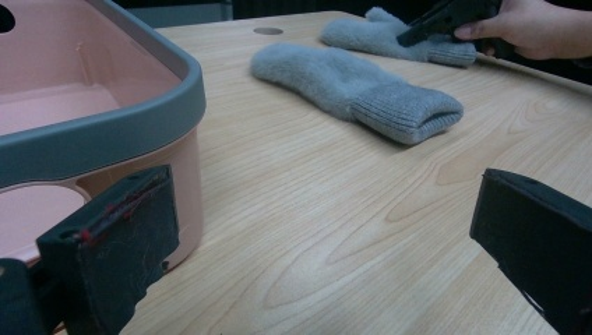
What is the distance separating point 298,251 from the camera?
0.533ft

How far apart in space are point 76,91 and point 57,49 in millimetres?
37

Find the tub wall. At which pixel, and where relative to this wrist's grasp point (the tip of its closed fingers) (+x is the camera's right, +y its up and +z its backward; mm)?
(187, 161), offset (-54, 10, -10)

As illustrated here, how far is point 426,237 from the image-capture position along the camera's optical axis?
17.6 centimetres

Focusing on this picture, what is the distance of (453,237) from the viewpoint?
0.177 metres

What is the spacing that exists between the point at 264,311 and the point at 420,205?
0.121m

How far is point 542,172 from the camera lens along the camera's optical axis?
0.237 meters

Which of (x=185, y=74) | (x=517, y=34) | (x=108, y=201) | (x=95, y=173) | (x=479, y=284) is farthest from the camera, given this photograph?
(x=517, y=34)

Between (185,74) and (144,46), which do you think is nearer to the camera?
(185,74)

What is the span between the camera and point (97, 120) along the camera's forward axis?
3.28 inches

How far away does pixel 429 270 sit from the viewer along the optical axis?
6.25 inches

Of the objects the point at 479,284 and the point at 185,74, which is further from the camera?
the point at 479,284

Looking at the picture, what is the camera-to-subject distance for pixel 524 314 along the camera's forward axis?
14.2 cm

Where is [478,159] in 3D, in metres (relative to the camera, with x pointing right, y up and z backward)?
(0.148, 0.007, -0.245)

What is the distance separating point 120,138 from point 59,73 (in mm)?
267

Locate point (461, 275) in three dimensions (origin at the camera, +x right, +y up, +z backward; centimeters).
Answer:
(8.6, -5.6, -15.7)

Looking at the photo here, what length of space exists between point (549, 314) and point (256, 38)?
1.589 feet

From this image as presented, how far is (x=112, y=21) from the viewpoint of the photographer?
0.203 meters
